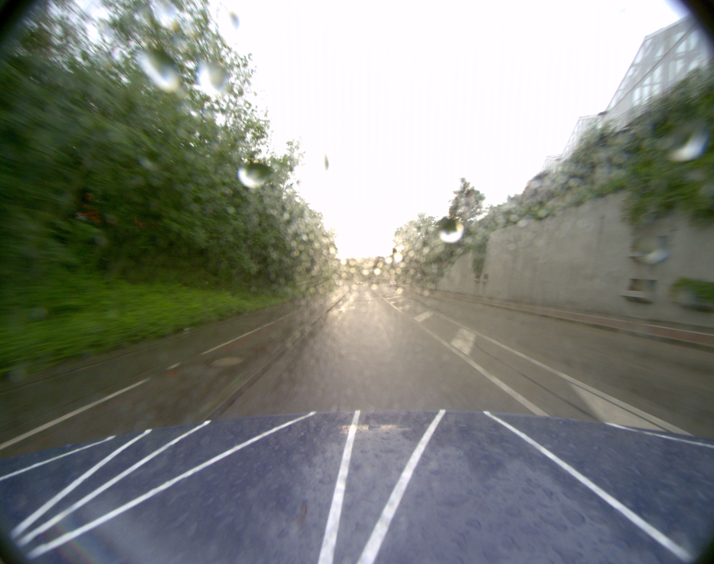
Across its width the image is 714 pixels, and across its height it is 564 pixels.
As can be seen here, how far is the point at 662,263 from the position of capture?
8036 mm

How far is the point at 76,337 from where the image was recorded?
426 centimetres

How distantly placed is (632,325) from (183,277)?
19.2 m

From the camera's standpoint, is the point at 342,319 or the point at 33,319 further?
the point at 342,319

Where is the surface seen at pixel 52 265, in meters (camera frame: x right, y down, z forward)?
(-4.76, -0.30, 3.90)

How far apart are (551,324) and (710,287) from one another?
447cm

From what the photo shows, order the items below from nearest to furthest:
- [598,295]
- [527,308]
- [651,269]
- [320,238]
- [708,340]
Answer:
[708,340] → [651,269] → [598,295] → [527,308] → [320,238]

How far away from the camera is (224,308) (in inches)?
347

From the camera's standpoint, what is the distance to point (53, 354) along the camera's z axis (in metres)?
3.83

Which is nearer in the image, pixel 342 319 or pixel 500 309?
pixel 342 319

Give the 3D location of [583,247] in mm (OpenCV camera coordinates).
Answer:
(10109, -1684, 11273)

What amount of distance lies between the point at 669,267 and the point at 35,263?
15.1m

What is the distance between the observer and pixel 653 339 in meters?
8.00

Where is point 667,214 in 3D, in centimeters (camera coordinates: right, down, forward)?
(985, -222, 798)

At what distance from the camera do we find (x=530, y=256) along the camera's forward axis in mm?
15197

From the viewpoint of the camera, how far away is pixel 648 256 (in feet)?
28.1

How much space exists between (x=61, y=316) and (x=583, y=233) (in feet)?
58.1

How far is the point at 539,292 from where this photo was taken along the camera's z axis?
45.6 feet

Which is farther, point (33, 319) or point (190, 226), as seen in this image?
point (190, 226)

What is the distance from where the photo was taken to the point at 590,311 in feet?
34.4

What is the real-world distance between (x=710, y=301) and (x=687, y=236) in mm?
1995

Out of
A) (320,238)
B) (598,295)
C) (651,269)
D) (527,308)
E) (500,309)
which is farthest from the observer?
(320,238)

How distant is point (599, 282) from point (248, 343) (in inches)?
524
